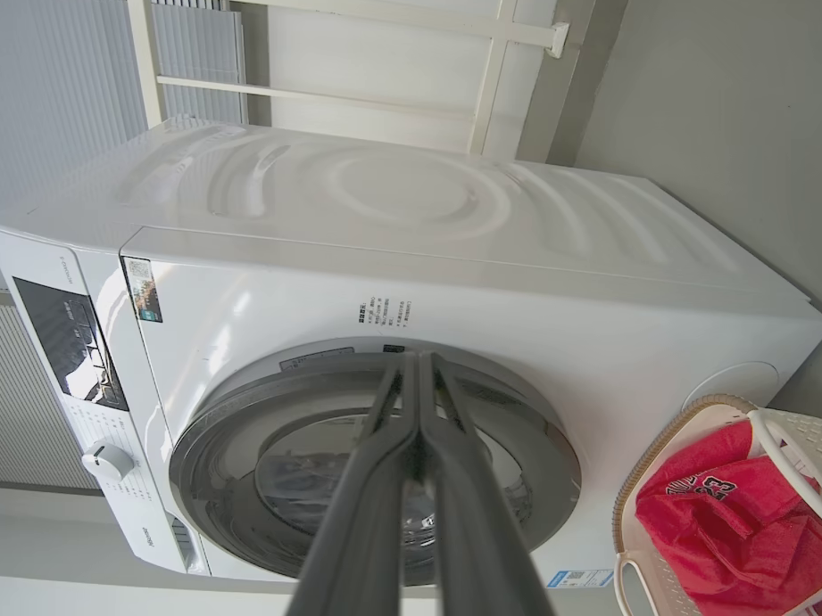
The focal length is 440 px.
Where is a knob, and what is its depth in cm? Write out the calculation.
Location: (105, 461)
Edge pixels: (91, 446), (122, 478)
Size in pixels = sqrt((122 - 91)**2 + (478 - 446)**2) = 45 px
Actual size ~ 5.3 cm
Distance = focal length * actual size / size in pixels = 440 * 5.3 / 45 = 51.8 cm
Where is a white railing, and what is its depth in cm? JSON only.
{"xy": [498, 26], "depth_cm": 101.9}
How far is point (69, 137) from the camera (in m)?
1.139
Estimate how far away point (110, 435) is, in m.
0.508
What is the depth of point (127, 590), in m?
1.673
